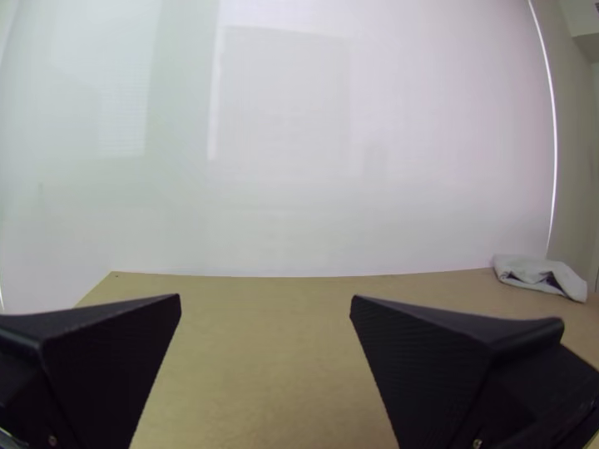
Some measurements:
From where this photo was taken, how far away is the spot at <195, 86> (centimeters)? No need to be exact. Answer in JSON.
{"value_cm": 48}

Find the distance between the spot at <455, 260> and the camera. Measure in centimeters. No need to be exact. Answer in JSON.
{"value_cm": 68}

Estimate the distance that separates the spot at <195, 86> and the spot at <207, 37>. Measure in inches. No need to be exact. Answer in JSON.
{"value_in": 4}

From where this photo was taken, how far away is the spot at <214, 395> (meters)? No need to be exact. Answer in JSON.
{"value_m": 0.24}

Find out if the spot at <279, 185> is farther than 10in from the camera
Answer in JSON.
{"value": true}

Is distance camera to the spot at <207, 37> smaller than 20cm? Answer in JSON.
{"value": false}

